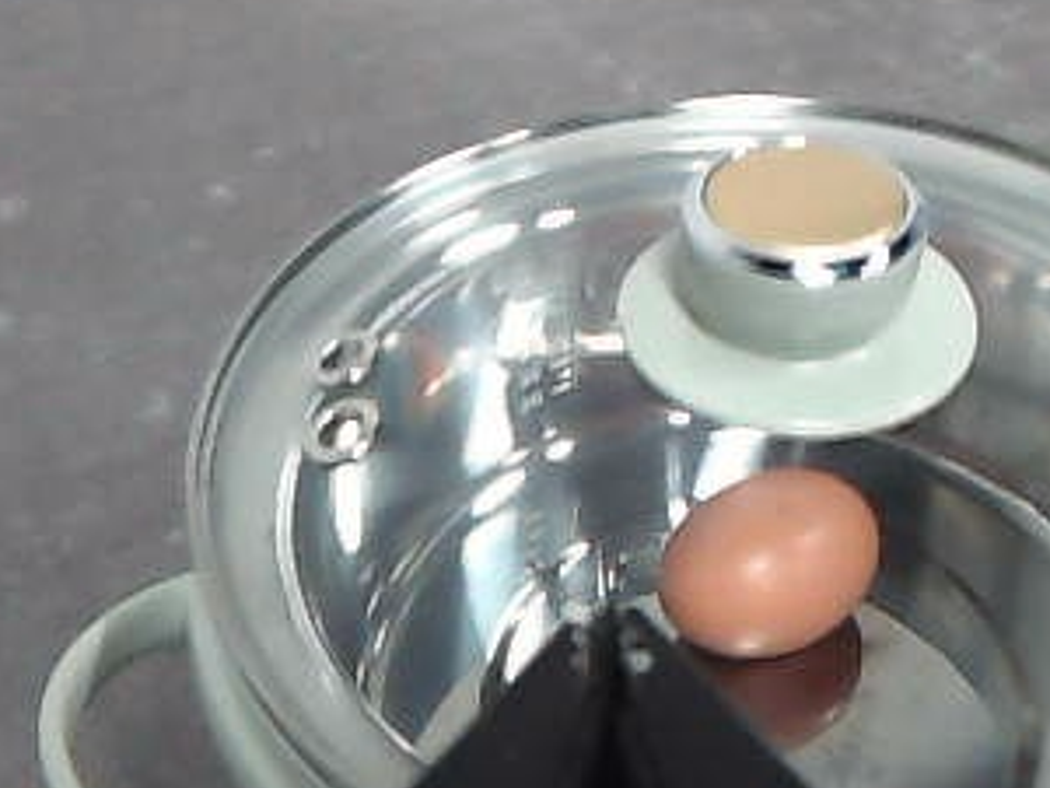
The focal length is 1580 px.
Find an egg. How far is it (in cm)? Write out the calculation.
Pixel: (771, 558)
Edges: (671, 615), (874, 514)
Span in the image = sqrt((874 - 671)^2 + (615 - 514)^2) = 227 px
Actual span: about 5.7 cm
Depth = focal length * actual span / span in the image = 1580 * 5.7 / 227 = 39.7 cm
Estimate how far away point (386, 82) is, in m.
0.69
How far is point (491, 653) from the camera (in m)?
0.39
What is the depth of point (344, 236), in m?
0.37
